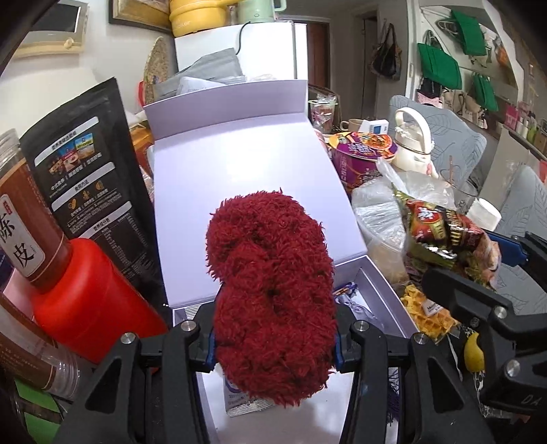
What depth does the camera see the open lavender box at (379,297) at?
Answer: roughly 206 millimetres
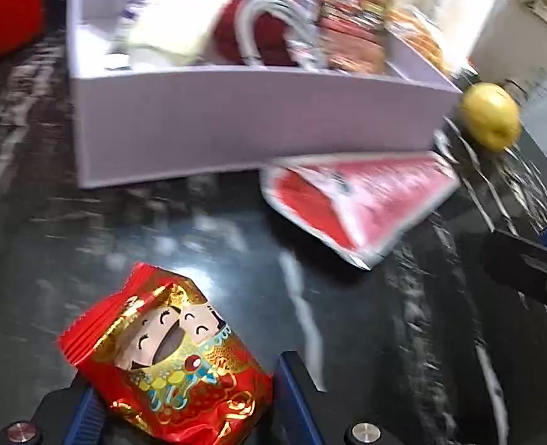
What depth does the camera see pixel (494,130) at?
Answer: roughly 281 millimetres
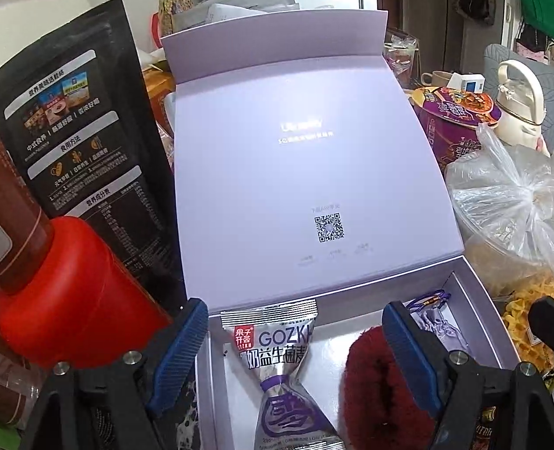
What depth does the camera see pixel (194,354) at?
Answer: roughly 94 millimetres
